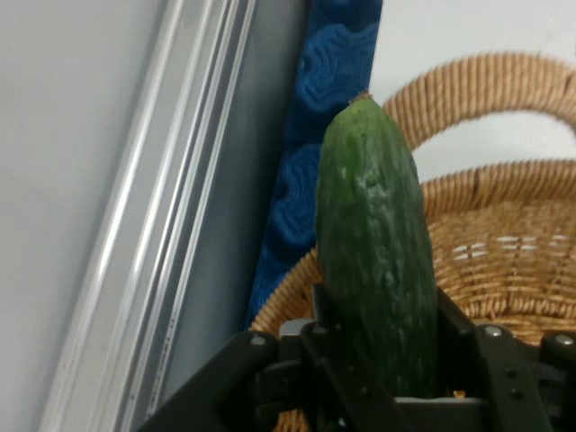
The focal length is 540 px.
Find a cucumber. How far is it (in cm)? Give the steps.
Pixel: (374, 247)
Edges: (319, 256), (431, 243)
Span in pixels = √((431 - 319)² + (256 - 243)²) = 113 px
Actual span ≈ 3.1 cm
Distance from the camera = focal length × actual span / span in pixels = 540 × 3.1 / 113 = 14.8 cm
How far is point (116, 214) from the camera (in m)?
0.429
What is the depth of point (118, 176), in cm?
44.3
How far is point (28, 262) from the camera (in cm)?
38.2
